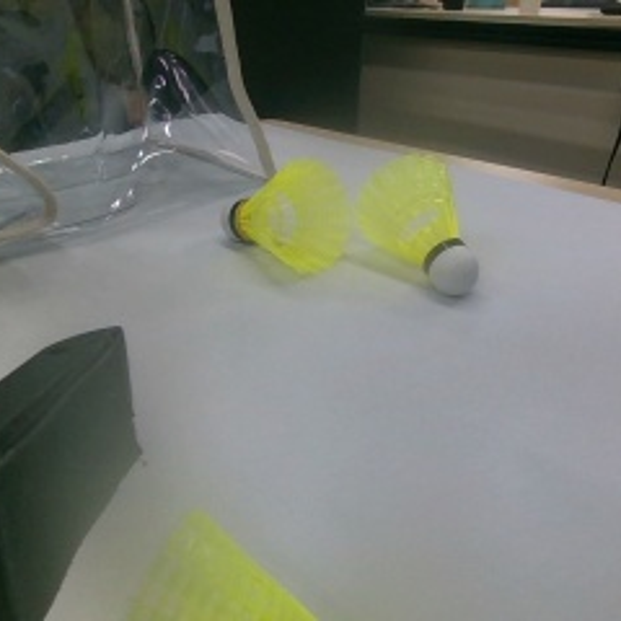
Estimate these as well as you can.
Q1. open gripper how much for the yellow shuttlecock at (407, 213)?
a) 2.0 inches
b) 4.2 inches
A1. a)

